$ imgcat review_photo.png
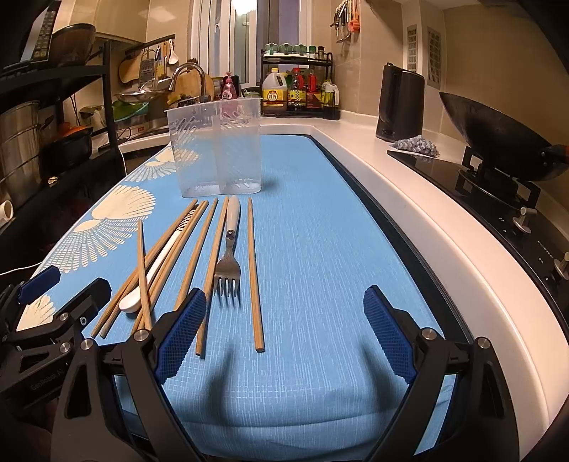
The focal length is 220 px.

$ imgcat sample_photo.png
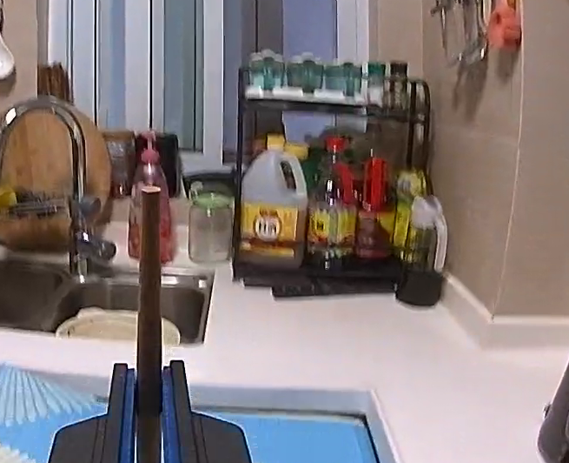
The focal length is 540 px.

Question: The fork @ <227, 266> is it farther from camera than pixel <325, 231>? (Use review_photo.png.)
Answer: No.

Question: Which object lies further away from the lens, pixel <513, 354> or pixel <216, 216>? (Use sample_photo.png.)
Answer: Pixel <216, 216>.

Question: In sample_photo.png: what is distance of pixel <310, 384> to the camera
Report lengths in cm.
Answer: 69.6 centimeters.

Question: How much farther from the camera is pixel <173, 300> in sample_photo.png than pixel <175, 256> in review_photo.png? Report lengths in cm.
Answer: 83.6 centimeters.

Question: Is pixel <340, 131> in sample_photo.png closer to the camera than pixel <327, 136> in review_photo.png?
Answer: No.

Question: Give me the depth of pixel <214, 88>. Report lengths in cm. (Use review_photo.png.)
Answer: 105.8 centimeters.

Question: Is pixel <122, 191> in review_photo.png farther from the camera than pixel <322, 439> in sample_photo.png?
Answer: No.

